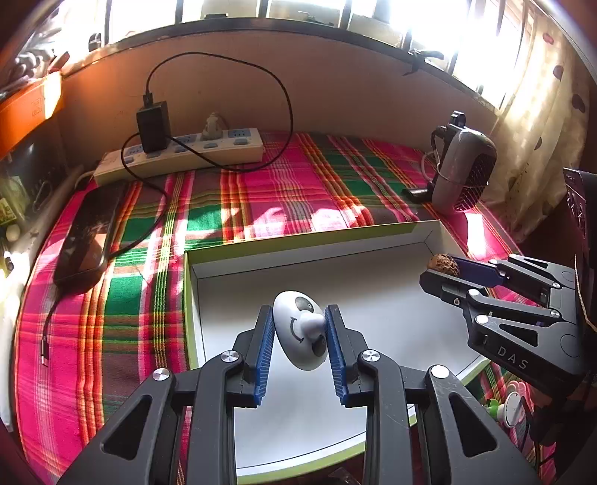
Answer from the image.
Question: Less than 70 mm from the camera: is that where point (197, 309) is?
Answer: No

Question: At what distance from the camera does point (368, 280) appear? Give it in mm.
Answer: 192 mm

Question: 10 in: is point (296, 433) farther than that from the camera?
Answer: No

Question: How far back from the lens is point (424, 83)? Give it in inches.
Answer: 13.0 in

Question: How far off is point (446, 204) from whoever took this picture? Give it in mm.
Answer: 264 mm

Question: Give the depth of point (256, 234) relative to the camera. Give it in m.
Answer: 0.210 m

